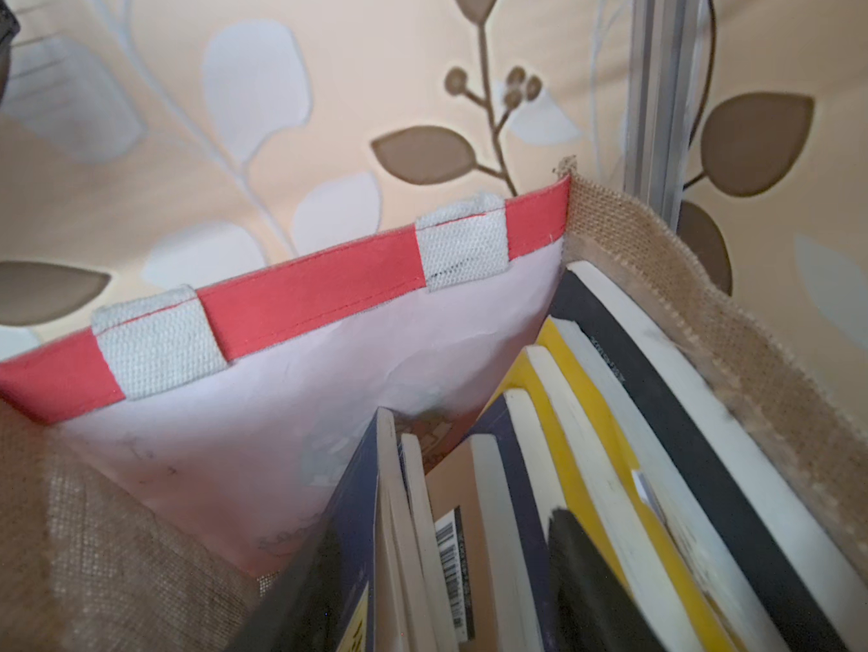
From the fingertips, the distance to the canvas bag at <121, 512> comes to sixteen centimetres.
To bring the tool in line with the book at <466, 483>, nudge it right.
